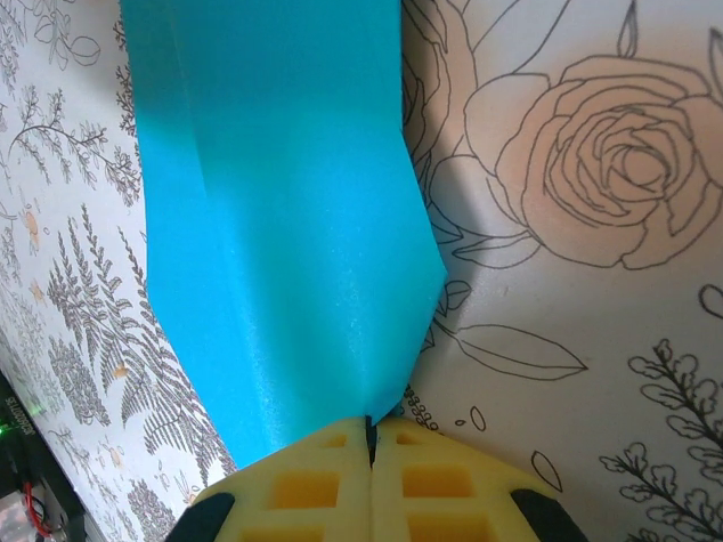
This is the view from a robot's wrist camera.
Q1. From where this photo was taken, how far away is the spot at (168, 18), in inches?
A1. About 3.9 in.

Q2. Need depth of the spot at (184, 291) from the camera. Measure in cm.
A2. About 12.7 cm.

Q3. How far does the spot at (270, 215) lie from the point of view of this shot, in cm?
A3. About 8.8 cm.

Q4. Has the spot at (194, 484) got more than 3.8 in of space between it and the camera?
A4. Yes.

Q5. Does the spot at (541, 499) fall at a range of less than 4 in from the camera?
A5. Yes.

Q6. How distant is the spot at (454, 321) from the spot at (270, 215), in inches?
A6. About 1.6 in.

